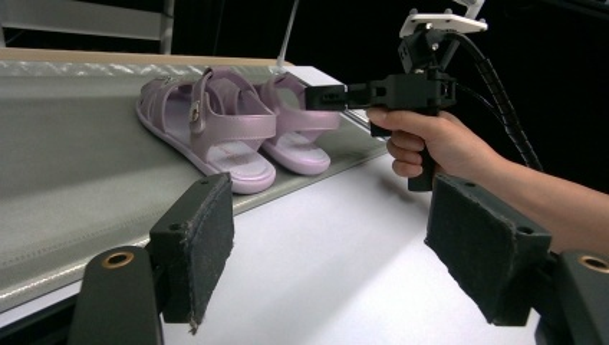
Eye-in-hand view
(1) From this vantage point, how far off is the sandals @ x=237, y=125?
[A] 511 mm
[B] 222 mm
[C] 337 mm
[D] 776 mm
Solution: B
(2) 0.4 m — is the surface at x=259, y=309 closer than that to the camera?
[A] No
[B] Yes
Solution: B
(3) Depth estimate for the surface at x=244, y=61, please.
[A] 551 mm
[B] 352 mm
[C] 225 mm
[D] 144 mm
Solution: A
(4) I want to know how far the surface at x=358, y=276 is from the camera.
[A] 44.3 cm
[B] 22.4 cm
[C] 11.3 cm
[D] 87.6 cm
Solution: B
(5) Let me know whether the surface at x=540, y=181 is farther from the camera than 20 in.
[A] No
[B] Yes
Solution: A
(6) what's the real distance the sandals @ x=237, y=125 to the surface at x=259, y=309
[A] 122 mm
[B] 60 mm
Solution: A
